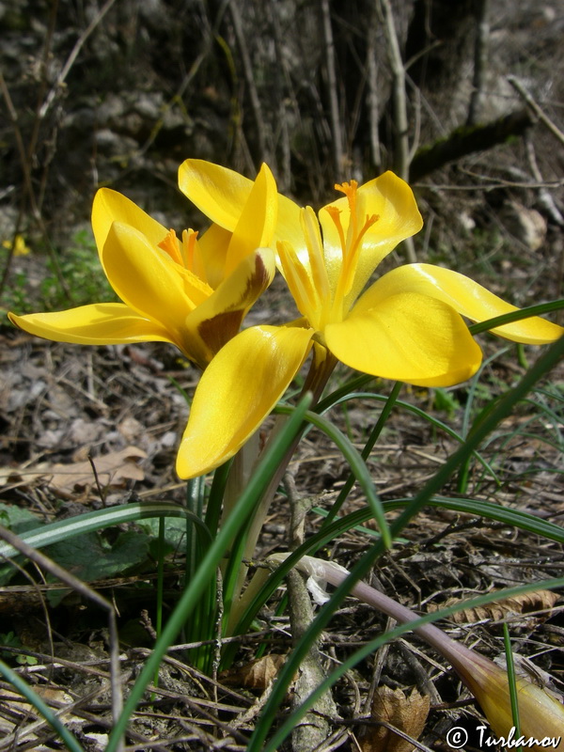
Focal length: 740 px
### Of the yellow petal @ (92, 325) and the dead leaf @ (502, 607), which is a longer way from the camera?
The dead leaf is the farther one.

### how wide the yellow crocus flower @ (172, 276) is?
About 2.0 in.

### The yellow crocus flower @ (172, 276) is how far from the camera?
Estimated at 5.7 in.

